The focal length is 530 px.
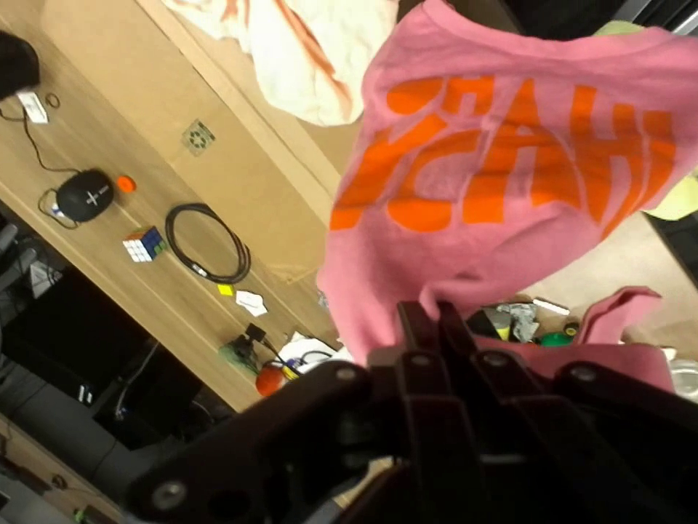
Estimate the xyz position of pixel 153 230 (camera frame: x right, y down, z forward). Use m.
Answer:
(-0.455, -0.073, 1.224)

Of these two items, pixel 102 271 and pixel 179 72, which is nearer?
pixel 179 72

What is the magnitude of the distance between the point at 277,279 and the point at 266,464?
1.113m

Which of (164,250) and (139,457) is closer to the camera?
(164,250)

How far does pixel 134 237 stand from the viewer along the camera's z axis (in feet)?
4.008

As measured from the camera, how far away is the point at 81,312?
8.417 ft

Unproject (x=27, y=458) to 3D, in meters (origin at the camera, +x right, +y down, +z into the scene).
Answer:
(-1.555, 0.950, 2.530)

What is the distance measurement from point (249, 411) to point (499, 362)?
0.060 meters

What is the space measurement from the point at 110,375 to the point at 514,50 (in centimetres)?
266.9

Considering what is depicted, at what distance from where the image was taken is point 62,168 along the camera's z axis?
121.4 centimetres

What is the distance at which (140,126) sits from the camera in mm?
701

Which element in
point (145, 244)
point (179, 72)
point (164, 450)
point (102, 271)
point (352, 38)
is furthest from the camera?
point (164, 450)

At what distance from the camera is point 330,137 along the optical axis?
0.608 m

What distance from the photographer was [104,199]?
1.157 metres

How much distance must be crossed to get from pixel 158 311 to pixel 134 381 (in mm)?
1589

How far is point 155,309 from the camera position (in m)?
1.443

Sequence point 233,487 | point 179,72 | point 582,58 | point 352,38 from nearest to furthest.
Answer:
point 233,487 → point 582,58 → point 352,38 → point 179,72

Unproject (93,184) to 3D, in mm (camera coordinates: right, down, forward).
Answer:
(-553, -168, 1137)

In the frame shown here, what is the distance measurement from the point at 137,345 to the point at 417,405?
9.217ft

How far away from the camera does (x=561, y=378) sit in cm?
12.3

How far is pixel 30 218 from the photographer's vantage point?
137.9cm

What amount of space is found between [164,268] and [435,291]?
49.14 inches

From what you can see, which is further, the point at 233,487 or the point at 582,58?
the point at 582,58
